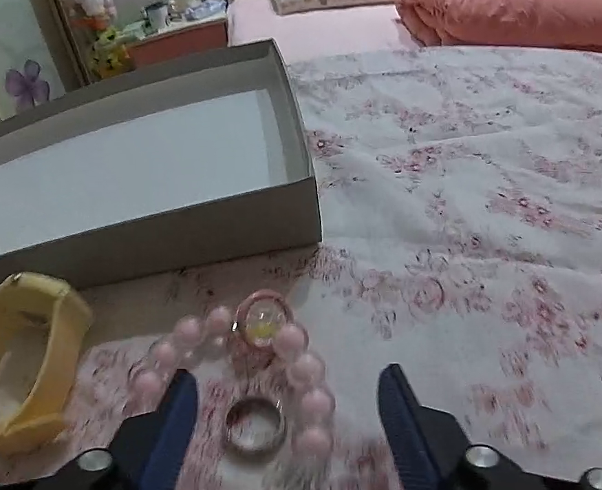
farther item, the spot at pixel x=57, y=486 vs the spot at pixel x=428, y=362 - the spot at pixel x=428, y=362
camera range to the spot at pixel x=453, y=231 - 18 cm
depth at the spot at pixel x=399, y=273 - 17 cm
